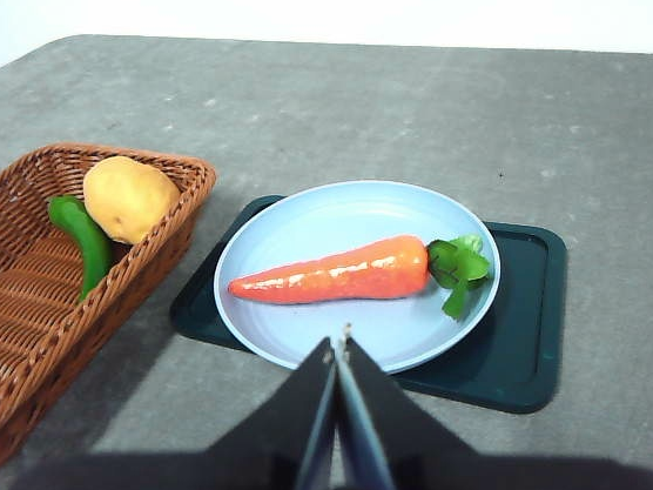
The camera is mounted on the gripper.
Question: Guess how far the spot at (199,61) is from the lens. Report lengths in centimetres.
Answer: 76.7 centimetres.

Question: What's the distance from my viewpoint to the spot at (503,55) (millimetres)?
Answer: 659 millimetres.

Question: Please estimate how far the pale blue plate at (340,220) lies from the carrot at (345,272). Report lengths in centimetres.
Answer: 8.6 centimetres.

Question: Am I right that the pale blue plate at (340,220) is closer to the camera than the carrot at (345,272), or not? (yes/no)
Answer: No.

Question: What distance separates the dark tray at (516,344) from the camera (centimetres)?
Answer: 32.8 centimetres.

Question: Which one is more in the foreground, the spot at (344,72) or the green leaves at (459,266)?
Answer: The green leaves at (459,266).

